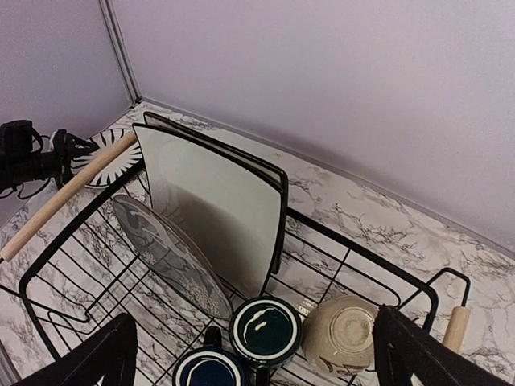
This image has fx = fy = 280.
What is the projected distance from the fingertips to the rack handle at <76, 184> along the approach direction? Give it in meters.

0.220 meters

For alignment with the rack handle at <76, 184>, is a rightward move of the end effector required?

No

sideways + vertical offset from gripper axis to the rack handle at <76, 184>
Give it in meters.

0.223 meters to the left, 0.039 meters down

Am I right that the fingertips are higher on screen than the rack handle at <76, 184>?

No

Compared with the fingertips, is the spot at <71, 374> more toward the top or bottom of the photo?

Bottom

